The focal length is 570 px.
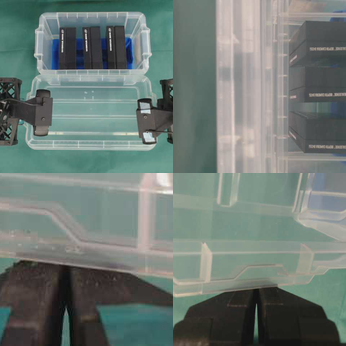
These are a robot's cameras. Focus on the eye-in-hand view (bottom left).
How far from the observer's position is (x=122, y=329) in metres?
0.084

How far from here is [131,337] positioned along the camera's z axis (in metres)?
0.082

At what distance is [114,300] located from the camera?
10.0 centimetres

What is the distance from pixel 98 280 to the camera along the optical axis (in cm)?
11.1

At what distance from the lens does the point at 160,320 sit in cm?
8.7

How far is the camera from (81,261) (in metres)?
0.129
